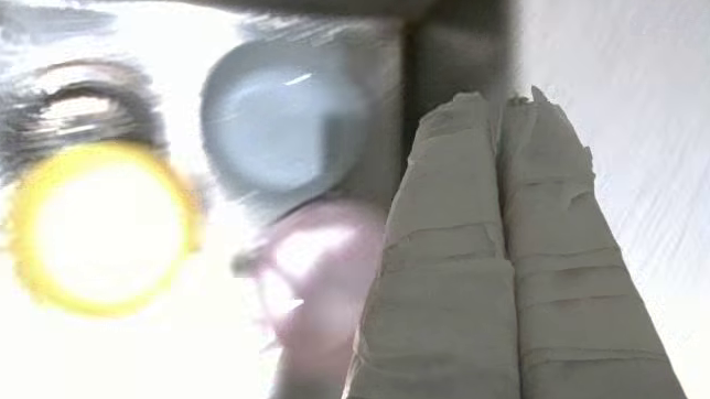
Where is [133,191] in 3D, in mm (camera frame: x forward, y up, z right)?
(494, 6, -147)

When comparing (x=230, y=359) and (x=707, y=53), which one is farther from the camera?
(x=230, y=359)

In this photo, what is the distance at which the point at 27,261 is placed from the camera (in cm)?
48.3

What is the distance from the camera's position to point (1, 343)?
0.505 meters

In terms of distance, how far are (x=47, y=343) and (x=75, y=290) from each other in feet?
0.173

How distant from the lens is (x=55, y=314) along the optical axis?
1.671 ft

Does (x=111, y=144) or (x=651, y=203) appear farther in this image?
(x=111, y=144)

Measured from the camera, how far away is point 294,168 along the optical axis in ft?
1.722

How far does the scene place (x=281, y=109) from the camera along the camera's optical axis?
20.80 inches

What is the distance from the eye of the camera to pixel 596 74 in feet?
1.207

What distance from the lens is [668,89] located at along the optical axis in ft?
1.223

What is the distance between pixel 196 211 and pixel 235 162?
4.3 cm

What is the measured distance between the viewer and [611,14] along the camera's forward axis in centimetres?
37.0

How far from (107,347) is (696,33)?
0.425 metres

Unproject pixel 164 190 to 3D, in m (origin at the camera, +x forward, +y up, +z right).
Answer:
(0.496, 0.007, -0.127)

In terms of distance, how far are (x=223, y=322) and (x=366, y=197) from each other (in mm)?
133

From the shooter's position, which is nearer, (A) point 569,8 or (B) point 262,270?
(A) point 569,8

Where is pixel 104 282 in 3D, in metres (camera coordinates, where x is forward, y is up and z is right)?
(0.487, -0.053, -0.163)

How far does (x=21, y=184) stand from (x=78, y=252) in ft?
0.250

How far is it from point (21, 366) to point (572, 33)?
41.3 centimetres

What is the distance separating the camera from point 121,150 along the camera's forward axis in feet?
1.643
